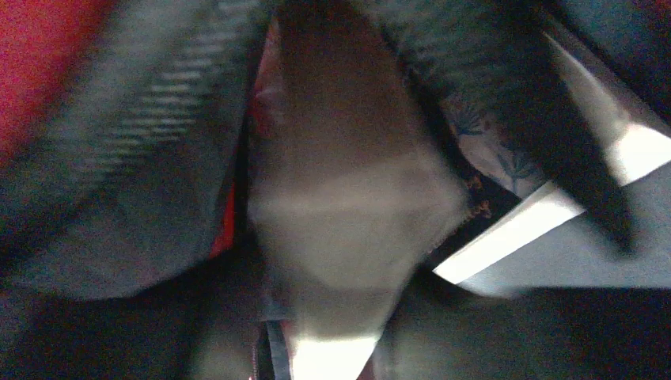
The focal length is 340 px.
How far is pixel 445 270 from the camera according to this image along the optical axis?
0.130m

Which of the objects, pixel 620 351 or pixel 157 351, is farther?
pixel 157 351

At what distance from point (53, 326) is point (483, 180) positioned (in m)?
0.107

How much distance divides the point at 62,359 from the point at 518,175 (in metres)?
0.108

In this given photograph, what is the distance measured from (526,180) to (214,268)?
93 mm

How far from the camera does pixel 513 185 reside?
0.334 feet

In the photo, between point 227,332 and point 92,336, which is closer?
point 92,336

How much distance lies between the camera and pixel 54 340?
0.122 feet

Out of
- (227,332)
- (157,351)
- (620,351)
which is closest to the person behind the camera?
(620,351)

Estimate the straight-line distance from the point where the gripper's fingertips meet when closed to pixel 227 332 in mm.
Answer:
69

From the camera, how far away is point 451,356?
0.176ft

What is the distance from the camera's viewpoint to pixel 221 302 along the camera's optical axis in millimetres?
81

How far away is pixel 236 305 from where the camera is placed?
9.3cm

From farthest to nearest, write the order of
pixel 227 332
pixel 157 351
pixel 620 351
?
pixel 227 332, pixel 157 351, pixel 620 351

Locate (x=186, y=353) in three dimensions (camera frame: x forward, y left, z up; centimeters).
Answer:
(6.2, 2.7, -3.0)

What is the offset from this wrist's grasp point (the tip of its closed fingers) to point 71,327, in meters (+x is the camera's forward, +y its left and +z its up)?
(-0.110, 0.025, 0.003)

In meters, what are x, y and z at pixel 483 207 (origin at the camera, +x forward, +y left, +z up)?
(0.109, -0.049, -0.006)

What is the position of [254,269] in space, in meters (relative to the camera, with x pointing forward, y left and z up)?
(0.113, 0.026, -0.027)

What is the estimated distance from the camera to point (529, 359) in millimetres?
33

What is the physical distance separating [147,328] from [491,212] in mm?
99

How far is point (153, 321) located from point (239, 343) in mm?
51

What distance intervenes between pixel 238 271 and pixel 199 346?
0.028 meters

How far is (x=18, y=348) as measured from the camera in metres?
0.033

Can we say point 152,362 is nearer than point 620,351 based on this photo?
No

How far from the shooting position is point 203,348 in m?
0.070

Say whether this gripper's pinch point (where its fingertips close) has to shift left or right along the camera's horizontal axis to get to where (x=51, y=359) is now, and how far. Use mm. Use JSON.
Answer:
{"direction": "left", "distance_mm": 25}
